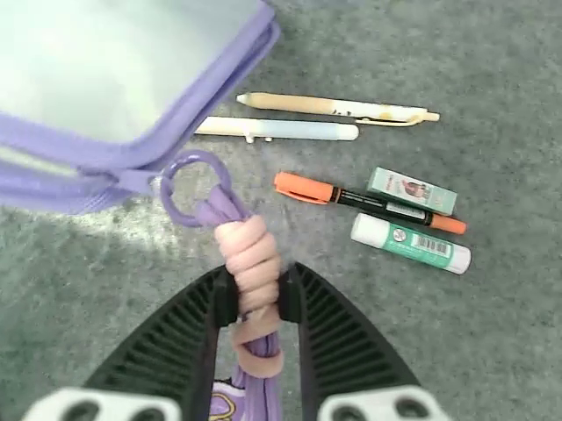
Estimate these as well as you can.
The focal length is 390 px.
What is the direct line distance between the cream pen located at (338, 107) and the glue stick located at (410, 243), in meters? ~0.107 meters.
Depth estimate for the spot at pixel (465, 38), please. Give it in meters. ~0.293 meters.
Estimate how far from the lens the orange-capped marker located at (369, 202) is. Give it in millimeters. ~276 millimeters.
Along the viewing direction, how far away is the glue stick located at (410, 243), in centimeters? ~26.8 centimeters.
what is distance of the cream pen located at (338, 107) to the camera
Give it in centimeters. ~28.1 centimeters.
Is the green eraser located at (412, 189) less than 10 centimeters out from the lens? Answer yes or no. No.
